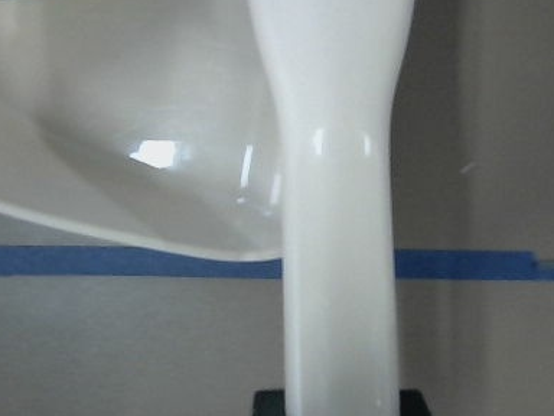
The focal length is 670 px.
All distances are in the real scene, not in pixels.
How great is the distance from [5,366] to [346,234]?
15.0 cm

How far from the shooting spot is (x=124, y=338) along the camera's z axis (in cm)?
22.8

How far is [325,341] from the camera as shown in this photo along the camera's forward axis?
5.23 inches

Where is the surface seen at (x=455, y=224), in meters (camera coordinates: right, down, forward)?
(0.059, 0.005, 0.218)

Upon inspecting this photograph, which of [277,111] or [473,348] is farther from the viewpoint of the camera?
[473,348]

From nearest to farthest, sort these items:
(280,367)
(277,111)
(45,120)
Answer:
(277,111), (45,120), (280,367)

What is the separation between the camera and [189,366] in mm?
229

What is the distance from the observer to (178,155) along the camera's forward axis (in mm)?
203

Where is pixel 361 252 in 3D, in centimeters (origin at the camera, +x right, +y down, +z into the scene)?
(1.7, 0.9, 13.6)

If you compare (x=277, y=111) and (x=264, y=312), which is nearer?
(x=277, y=111)

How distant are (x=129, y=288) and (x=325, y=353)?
10.9cm

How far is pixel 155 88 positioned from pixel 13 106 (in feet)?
0.149

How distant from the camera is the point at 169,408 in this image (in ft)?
0.760

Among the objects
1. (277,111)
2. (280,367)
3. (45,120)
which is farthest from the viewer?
(280,367)

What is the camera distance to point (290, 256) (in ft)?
0.454

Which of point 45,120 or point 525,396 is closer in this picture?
point 45,120

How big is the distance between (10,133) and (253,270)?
0.284 ft

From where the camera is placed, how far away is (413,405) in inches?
5.84

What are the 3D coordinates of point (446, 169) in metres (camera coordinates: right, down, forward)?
(0.055, -0.012, 0.215)

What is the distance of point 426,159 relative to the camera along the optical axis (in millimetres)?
215

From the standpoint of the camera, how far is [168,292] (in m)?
0.224

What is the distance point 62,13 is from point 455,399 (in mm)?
180

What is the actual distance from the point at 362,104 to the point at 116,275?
0.120 metres
